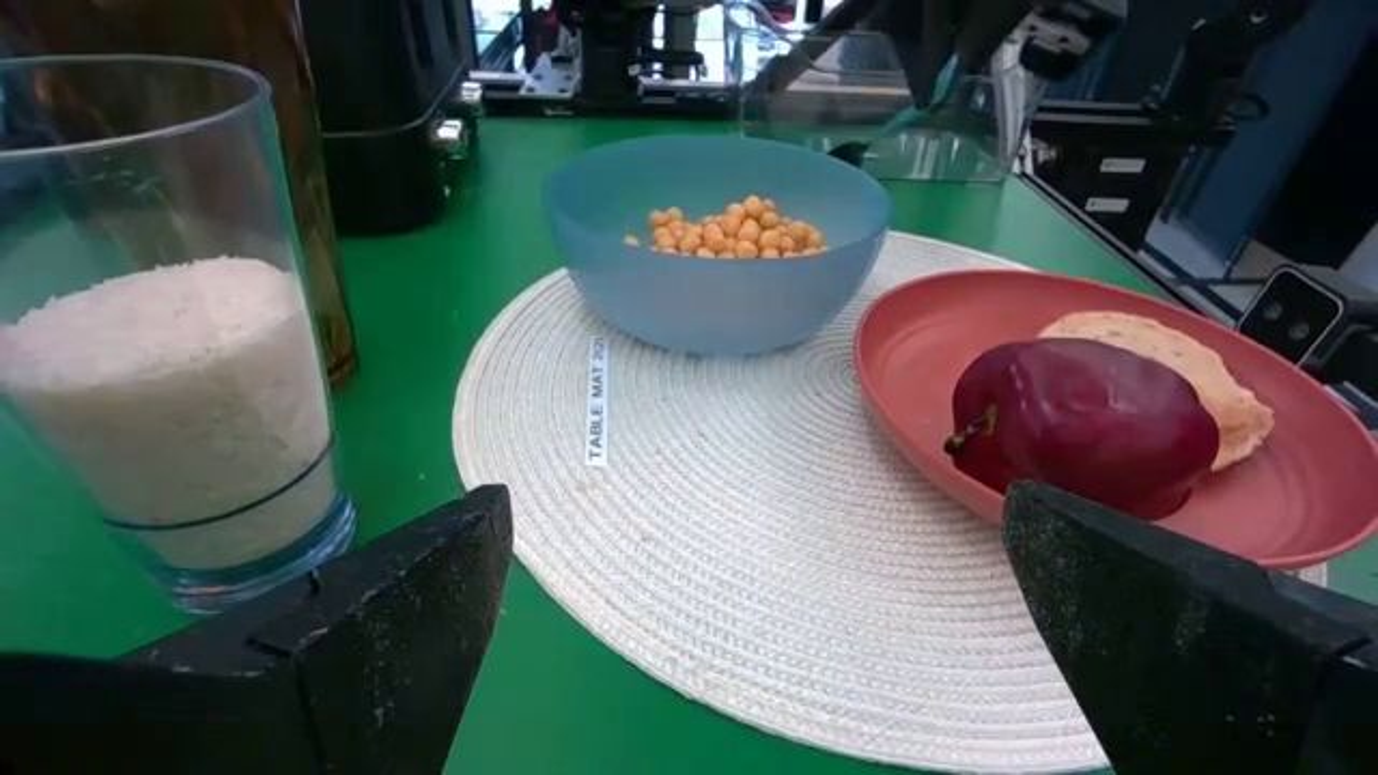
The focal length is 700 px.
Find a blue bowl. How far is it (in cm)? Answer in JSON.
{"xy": [696, 304], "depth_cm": 30.3}
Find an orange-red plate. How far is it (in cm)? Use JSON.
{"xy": [1284, 509], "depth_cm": 26.0}
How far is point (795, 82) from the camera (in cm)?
59.7
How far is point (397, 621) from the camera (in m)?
0.074
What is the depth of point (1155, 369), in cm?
24.3
